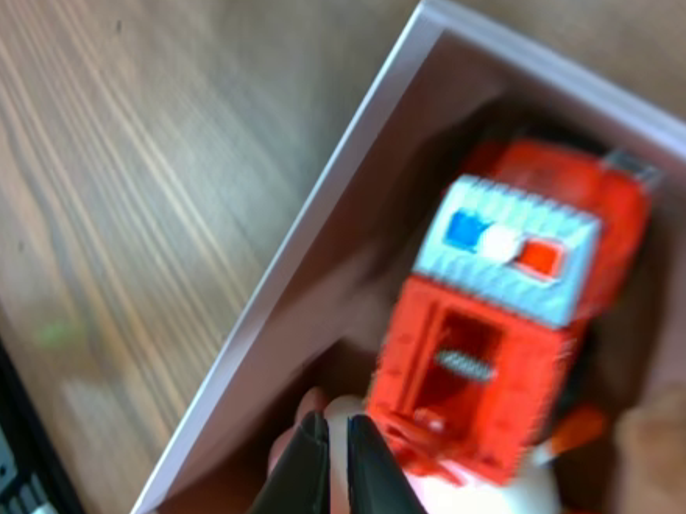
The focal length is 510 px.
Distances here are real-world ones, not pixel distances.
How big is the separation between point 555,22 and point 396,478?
0.17 m

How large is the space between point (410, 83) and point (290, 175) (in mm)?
122

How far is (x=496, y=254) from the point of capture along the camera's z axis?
0.416 feet

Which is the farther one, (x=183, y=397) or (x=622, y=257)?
(x=183, y=397)

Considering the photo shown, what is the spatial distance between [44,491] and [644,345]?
0.36 m

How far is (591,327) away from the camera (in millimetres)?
180

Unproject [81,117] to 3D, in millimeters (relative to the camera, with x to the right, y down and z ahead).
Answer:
(-161, -86, 310)

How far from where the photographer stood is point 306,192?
0.24 m

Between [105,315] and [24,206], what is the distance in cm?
10.7

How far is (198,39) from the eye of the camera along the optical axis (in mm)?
260

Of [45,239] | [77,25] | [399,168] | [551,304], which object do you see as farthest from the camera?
[45,239]

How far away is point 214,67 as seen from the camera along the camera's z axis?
0.842ft

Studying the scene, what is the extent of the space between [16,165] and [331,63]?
0.25 meters

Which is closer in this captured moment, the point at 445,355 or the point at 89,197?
the point at 445,355

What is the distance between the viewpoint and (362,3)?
0.21 meters

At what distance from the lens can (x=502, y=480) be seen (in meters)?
0.13

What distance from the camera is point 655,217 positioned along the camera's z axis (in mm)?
168

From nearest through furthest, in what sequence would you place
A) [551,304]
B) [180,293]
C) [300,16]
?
[551,304] < [300,16] < [180,293]

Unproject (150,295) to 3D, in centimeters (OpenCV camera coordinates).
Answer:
(-11.1, 2.2, 29.3)

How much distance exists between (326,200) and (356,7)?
0.401ft

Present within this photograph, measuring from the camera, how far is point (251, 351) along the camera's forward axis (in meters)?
0.16

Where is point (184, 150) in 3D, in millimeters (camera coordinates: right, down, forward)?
(-85, -57, 271)

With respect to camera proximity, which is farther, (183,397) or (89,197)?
(89,197)
